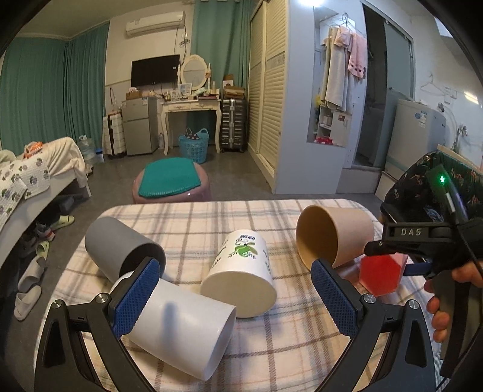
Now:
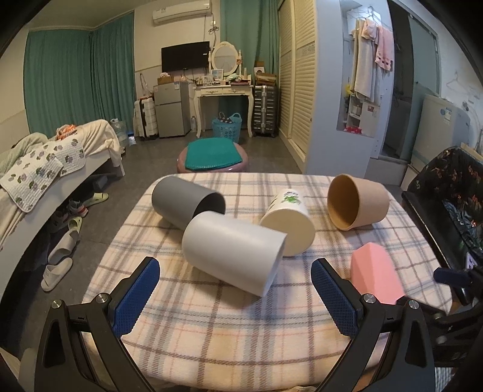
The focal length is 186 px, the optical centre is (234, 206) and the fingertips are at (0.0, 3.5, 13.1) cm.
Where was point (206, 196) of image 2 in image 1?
[136, 247]
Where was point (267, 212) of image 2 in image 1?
[211, 270]
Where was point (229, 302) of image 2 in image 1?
[172, 376]
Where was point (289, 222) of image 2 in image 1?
[239, 285]
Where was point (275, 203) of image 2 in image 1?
[222, 255]
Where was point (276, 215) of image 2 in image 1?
[219, 277]
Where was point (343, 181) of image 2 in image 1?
[316, 213]
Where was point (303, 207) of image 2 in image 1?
[261, 257]
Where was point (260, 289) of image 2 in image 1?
[201, 376]
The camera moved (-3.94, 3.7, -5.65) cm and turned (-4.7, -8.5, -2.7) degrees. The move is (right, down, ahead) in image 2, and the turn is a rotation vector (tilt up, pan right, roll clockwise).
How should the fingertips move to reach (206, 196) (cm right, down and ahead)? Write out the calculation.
In image 1: (136, 247)
Lens distortion: too large to triangulate
Depth ≈ 24.2 cm
Right of the camera = (x - centre x) × depth / focal length = (206 - 234) × 24.2 / 186 = -3.6 cm
Down from the camera = (y - centre y) × depth / focal length = (196 - 206) × 24.2 / 186 = -1.3 cm
Offset = (right, down, depth) - fingertips = (-3.6, -1.3, 24.2) - (0.0, 3.5, 13.1) = (-3.6, -4.8, 11.1) cm
Between the fingers? no
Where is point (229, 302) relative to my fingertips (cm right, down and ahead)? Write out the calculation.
In image 1: (172, 376)
Lens distortion: too large to triangulate
Depth ≈ 18.4 cm
Right of the camera ≈ -0.6 cm
Down from the camera ≈ 10.5 cm
Offset = (right, down, depth) - fingertips = (-0.6, 10.5, 18.4) - (0.0, 3.5, 13.1) = (-0.6, 7.0, 5.3) cm
Between the fingers? no
